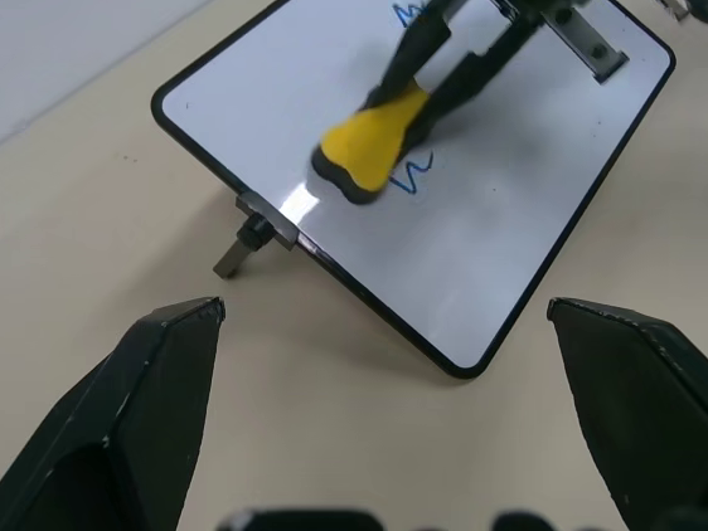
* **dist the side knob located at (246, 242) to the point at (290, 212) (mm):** 21
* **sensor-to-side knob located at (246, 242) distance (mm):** 189
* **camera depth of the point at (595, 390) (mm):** 87
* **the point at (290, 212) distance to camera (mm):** 197
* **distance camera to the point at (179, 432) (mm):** 77
